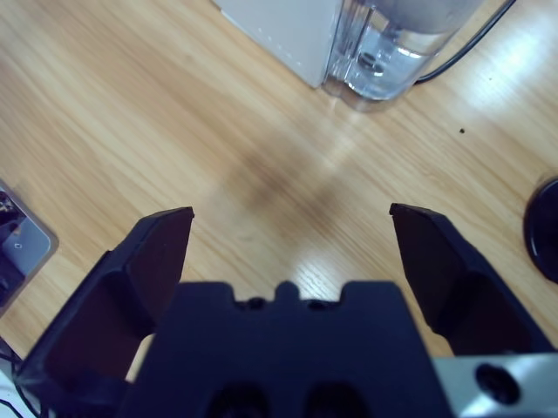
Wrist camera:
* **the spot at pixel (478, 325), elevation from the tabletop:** 17.1 cm
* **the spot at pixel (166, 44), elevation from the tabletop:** 0.0 cm
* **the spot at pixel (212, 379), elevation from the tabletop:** 20.0 cm
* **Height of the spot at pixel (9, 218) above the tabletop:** 1.7 cm
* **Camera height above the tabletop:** 24.3 cm
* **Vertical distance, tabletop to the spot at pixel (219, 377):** 20.0 cm
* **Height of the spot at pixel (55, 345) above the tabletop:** 18.9 cm
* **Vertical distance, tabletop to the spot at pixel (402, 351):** 19.8 cm
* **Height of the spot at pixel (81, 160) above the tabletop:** 0.0 cm
